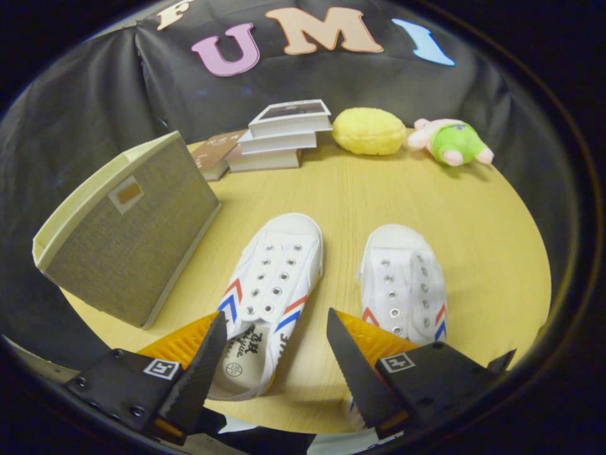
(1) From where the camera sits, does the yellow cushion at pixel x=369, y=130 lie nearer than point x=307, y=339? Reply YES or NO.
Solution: NO.
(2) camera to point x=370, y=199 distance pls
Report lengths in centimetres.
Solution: 32.0 cm.
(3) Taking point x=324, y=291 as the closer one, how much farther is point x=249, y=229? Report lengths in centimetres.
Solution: 8.7 cm.
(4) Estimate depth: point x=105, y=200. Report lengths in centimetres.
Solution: 13.9 cm.
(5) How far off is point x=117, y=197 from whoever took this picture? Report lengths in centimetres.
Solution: 15.3 cm.
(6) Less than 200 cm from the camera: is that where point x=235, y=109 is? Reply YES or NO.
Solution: YES.
